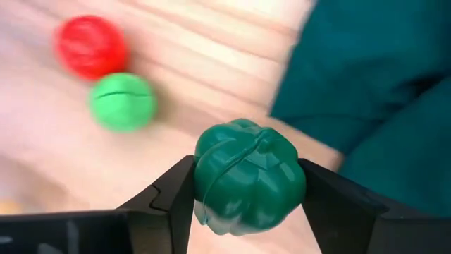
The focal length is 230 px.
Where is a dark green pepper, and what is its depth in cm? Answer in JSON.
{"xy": [249, 176], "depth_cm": 8.1}
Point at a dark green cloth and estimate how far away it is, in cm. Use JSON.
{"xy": [363, 96], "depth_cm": 16.3}
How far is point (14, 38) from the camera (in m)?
0.24
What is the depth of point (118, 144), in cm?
22.8
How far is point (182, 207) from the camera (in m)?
0.07
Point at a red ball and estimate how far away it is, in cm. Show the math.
Position in the image: (91, 46)
Edges: (60, 56), (122, 37)
Apparent size = √((122 − 60)² + (56 − 37)²) = 65 px
Actual size ≈ 5.2 cm
Depth = focal length × actual size ÷ apparent size = 230 × 5.2 ÷ 65 = 18.4 cm
